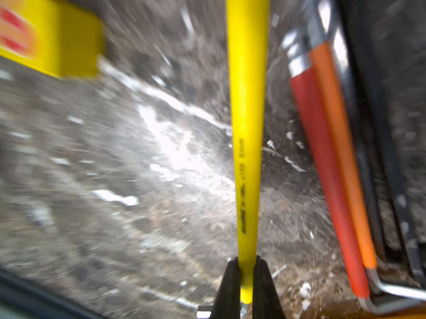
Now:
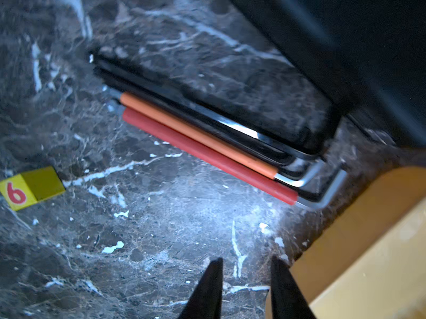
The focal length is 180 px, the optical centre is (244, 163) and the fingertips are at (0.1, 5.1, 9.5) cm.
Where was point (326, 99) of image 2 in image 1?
out of view
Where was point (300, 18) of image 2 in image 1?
out of view
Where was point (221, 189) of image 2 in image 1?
[305, 233]
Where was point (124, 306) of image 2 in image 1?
[76, 260]
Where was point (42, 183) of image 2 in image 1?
[78, 44]
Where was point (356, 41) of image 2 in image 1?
out of view
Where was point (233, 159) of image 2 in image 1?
[355, 226]
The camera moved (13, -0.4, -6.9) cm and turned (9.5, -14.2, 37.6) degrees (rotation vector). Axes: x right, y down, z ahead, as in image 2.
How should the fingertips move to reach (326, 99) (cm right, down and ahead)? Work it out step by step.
Match in image 1: out of view, so can't triangulate
Estimated depth ≈ 16.0 cm
Right of the camera ≈ 7.3 cm
Down from the camera ≈ -5.3 cm
From the fingertips = (right, down, depth) − fingertips = (7.3, -5.3, 16.0) − (0.1, 5.1, 9.5) = (7.2, -10.4, 6.5) cm
If I closed now, would that point be between the fingertips? no
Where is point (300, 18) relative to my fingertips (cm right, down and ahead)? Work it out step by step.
Match in image 1: out of view, so can't triangulate
Estimated depth ≈ 9.8 cm
Right of the camera ≈ 3.0 cm
Down from the camera ≈ -7.3 cm
From the fingertips = (right, down, depth) − fingertips = (3.0, -7.3, 9.8) − (0.1, 5.1, 9.5) = (2.9, -12.4, 0.3) cm
If I closed now, would that point be between the fingertips? no
